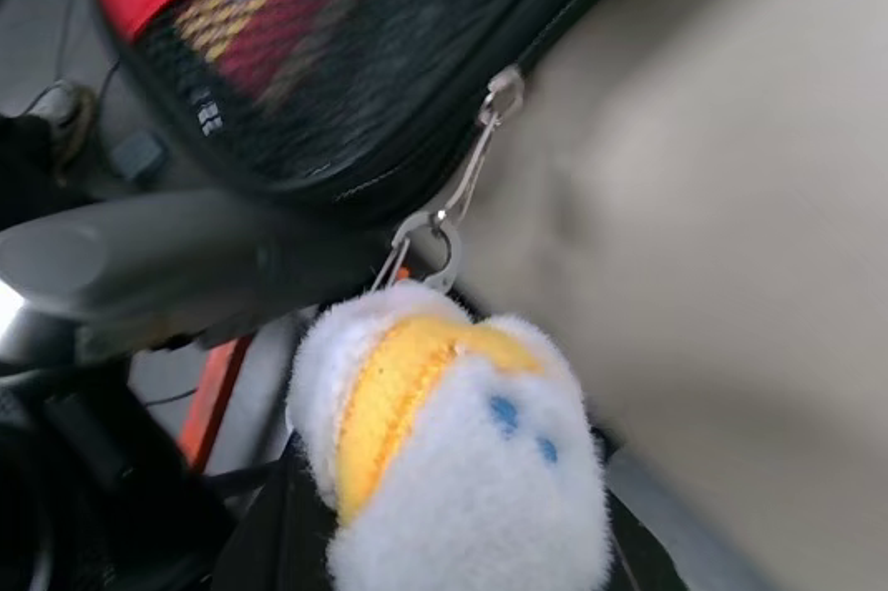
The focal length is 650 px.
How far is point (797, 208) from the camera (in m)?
0.13
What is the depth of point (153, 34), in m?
0.18
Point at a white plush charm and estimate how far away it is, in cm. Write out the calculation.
Position in the image: (442, 422)
Endpoints: (338, 529), (605, 511)
Apparent size = sqrt((605 - 338)^2 + (529 - 511)^2) = 268 px
Real size: about 2.7 cm
Distance = focal length * real size / apparent size = 650 * 2.7 / 268 = 6.5 cm
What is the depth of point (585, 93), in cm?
14.4
